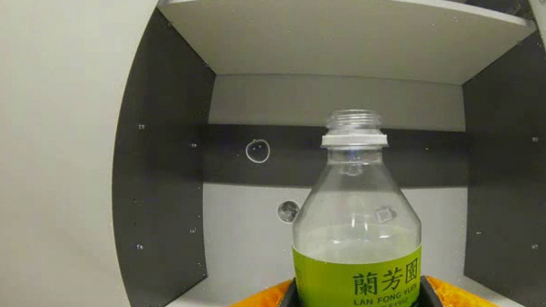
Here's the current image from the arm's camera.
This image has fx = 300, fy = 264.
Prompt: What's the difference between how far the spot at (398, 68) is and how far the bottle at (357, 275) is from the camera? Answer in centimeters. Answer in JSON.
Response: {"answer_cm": 33.9}

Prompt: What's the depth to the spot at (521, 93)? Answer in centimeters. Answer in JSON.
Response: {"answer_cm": 27.4}

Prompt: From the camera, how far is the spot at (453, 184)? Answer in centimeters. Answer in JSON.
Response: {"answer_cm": 44.6}

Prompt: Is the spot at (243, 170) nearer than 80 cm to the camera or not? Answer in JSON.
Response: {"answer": true}

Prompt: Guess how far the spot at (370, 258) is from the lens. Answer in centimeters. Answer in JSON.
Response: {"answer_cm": 9.9}

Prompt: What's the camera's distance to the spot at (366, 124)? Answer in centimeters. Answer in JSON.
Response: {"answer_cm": 12.0}

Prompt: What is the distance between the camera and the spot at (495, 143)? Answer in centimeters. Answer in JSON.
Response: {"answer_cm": 34.9}

